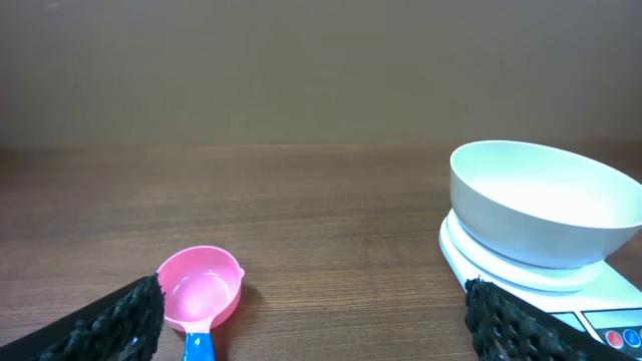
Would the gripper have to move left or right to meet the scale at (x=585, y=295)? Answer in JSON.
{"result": "right"}

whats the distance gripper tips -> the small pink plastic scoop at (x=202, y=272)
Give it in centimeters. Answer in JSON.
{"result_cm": 24.3}

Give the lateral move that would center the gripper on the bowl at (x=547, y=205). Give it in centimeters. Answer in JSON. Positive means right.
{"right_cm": 25.2}

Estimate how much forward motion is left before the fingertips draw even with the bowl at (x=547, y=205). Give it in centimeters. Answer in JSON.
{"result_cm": 24.3}

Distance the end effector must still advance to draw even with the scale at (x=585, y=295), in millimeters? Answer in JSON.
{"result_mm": 140}

